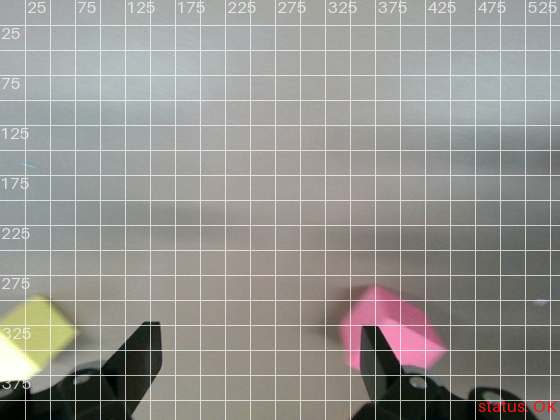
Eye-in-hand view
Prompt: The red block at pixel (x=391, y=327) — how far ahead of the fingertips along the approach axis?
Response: 12.3cm

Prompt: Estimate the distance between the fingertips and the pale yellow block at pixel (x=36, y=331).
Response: 31.1cm

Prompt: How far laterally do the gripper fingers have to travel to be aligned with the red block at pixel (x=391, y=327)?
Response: 10.4cm to the right

